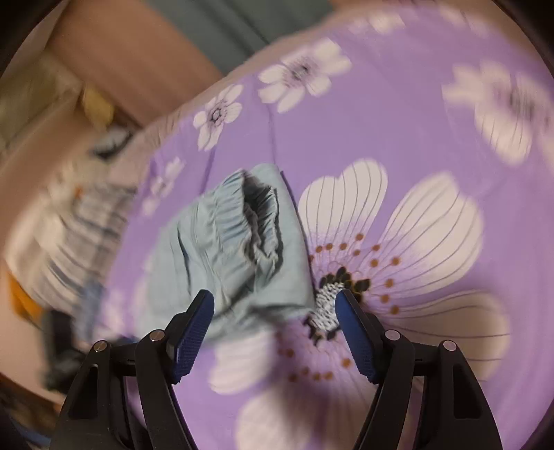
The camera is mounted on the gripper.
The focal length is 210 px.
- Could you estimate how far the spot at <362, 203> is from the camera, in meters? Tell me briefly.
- The range from the camera to the spot at <362, 203> is 0.153 m.
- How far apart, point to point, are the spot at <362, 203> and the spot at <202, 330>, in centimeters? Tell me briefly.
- The spot at <202, 330> lies at a distance from the spot at <362, 203> of about 13.7 cm.
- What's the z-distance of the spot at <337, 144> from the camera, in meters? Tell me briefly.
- In camera coordinates, the spot at <337, 144> has a depth of 0.214 m.
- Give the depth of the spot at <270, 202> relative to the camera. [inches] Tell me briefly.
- The range from the camera to the spot at <270, 202> is 7.8 in.
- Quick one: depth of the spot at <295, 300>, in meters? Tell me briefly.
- The spot at <295, 300> is at a depth of 0.137 m.
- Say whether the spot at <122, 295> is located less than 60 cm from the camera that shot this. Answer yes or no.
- yes
